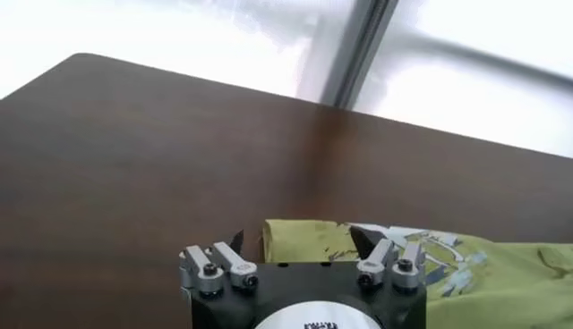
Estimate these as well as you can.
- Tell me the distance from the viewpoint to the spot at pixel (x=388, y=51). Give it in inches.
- I'd say 29.1 in.
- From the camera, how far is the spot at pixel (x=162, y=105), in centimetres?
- 44.8 cm.
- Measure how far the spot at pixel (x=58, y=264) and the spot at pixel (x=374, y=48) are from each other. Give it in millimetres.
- I'd say 720 mm.
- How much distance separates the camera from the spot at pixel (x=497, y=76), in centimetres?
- 78.8 cm or so.
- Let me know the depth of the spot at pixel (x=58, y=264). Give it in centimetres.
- Maybe 24.0 cm.
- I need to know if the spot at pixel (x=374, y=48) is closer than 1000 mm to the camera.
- Yes
